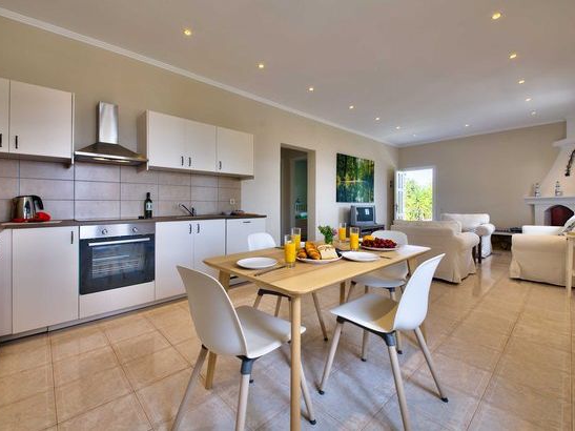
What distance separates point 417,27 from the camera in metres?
2.59

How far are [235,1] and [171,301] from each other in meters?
2.88

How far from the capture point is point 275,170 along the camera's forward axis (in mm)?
4441

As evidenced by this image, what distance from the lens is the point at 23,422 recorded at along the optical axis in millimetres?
1343

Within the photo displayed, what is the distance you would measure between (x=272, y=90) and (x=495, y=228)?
5.72 meters

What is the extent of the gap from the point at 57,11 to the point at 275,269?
290cm

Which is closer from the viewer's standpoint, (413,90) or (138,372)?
(138,372)

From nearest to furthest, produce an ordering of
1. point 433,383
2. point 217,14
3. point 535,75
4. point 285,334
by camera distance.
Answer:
point 285,334 < point 433,383 < point 217,14 < point 535,75

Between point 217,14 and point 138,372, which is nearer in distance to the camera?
point 138,372

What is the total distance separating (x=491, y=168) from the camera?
6378 millimetres

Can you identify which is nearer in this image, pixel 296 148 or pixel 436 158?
pixel 296 148

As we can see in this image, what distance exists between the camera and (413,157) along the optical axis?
7.60 meters

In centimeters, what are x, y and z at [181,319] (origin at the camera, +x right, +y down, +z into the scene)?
(-97, 95, 253)

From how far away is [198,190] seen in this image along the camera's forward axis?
3.53 m

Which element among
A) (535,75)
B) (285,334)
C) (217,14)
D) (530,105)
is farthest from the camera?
(530,105)

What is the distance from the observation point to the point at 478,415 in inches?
54.0

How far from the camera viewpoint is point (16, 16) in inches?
93.5

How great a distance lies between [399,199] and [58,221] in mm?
7128

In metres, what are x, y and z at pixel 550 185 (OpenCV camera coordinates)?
(5.21, -0.59, 5.50)

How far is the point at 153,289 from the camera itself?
275 centimetres

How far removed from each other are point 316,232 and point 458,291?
2.52m

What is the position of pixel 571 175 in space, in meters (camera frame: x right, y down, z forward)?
(5.34, -0.76, 5.22)

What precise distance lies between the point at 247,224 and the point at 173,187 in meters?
0.99
